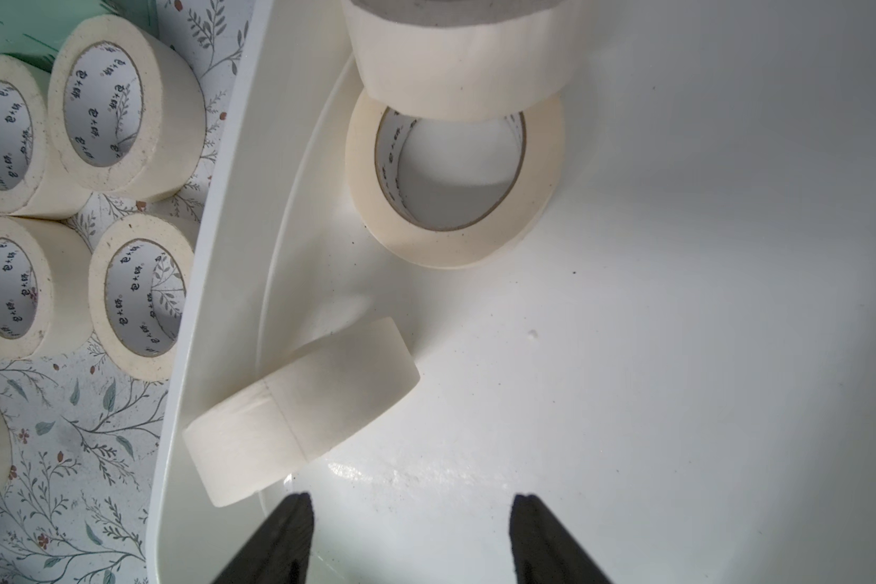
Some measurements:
I want to touch the art tape roll located at x=125, y=91. How should I move, in my own frame?
Answer:
Left: 248 millimetres, then up: 110 millimetres, then forward: 279 millimetres.
Does the white plastic tub located at x=678, y=371 lie left or right of the jaws?
Answer:
Right.
how far forward must the claw go to be level with the white plastic tub located at x=678, y=371
Answer:
102 millimetres.
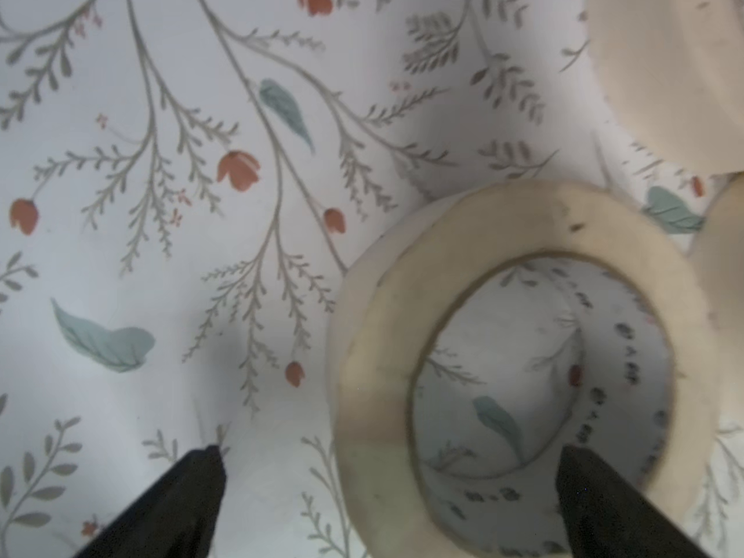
I want to touch the art tape roll located at x=434, y=258. How should I move, in my own frame?
Answer:
Right: 12 millimetres, then up: 43 millimetres, then forward: 20 millimetres.
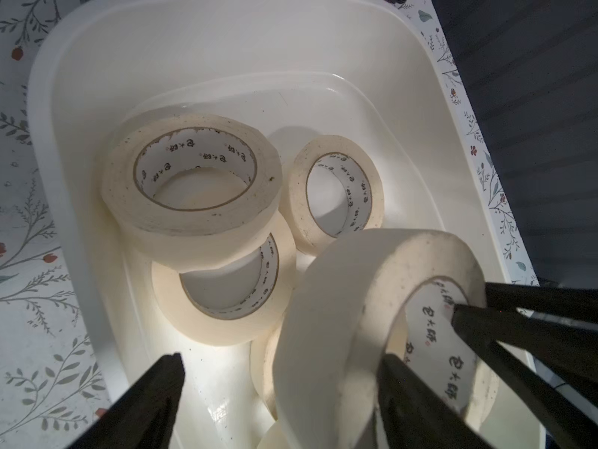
I want to touch the tape roll located at x=191, y=239. How should I move, in my own frame?
Answer:
Left: 49 millimetres, then up: 13 millimetres, then forward: 68 millimetres.
